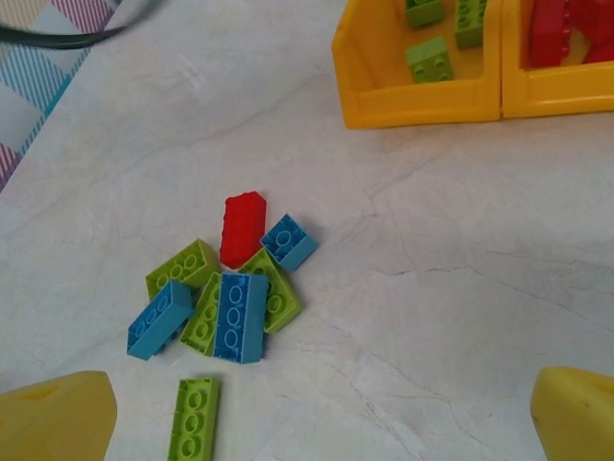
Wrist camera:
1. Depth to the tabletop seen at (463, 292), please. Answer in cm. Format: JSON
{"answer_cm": 27.7}
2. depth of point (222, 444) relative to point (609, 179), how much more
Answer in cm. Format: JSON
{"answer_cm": 4.2}
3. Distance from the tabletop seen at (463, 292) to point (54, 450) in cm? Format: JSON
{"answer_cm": 24.9}
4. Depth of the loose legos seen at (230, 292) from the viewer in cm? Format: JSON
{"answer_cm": 32.2}
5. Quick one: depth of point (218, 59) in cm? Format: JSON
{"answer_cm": 54.8}
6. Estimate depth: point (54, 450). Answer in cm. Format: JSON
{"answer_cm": 7.5}
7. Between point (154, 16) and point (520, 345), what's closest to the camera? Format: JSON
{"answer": "point (520, 345)"}
